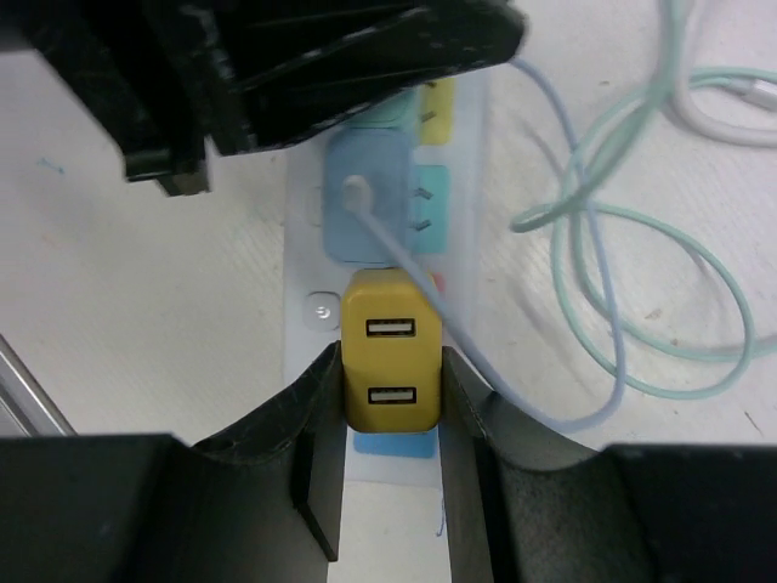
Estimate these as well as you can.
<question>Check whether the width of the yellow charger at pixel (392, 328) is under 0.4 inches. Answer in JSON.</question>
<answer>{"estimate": false}</answer>
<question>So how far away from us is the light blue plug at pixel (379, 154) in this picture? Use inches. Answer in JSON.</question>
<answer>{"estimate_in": 5.5}</answer>
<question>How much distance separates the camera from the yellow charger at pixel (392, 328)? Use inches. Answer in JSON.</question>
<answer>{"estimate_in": 5.0}</answer>
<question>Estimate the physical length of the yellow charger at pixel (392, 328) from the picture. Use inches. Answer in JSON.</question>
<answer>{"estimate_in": 1.7}</answer>
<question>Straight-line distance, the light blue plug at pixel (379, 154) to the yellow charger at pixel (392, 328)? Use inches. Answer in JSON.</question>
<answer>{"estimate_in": 2.1}</answer>
